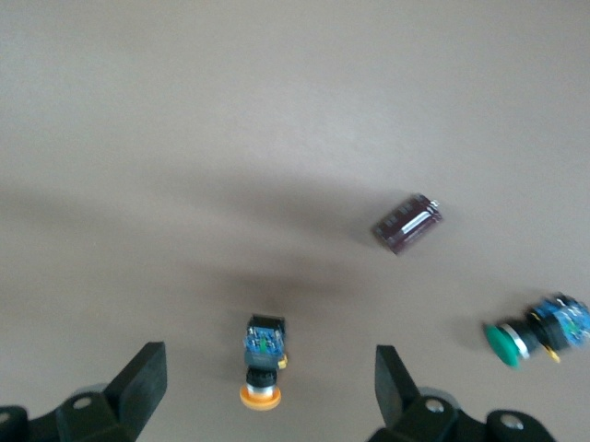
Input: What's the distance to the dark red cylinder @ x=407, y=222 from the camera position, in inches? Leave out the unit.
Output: 11.8
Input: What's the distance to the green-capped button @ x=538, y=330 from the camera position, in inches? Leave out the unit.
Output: 12.1
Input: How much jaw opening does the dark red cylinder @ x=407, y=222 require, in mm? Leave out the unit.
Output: 31
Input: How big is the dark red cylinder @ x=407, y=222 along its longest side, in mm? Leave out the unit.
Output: 57
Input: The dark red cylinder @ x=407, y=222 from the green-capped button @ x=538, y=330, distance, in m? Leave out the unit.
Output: 0.151
